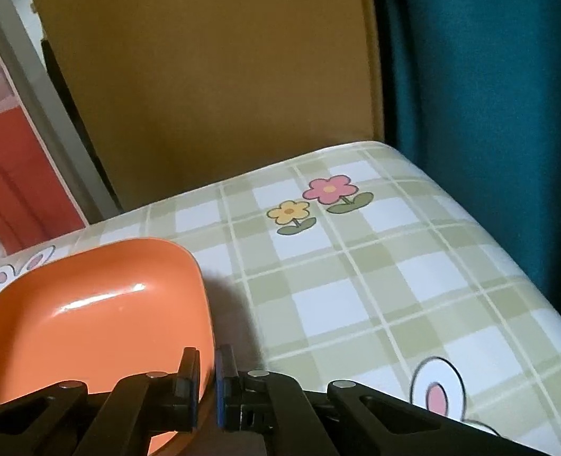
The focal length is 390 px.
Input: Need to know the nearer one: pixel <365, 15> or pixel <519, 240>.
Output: Pixel <519, 240>.
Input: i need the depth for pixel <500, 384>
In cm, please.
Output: 15.8cm.
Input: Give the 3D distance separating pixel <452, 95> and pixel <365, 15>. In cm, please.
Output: 10.2cm.
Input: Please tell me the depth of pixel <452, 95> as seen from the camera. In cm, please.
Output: 28.7cm.
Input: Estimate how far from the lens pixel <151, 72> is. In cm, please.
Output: 30.4cm.
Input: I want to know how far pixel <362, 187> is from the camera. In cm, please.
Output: 29.8cm.
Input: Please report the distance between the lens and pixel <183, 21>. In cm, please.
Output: 28.4cm.
